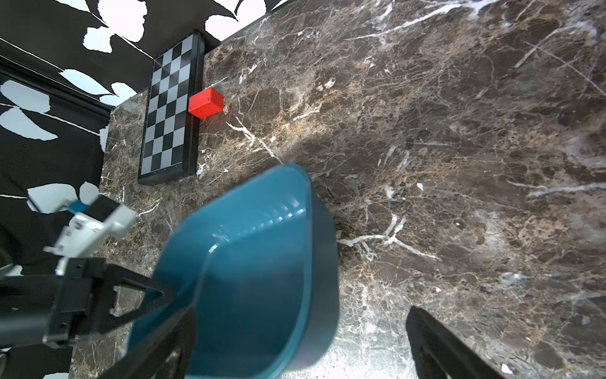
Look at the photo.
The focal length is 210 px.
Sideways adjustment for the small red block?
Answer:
The TCP must translate sideways to align with the small red block, by 17 cm to the left.
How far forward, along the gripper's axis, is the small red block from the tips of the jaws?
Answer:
To be level with the small red block, the gripper must still advance 34 cm.
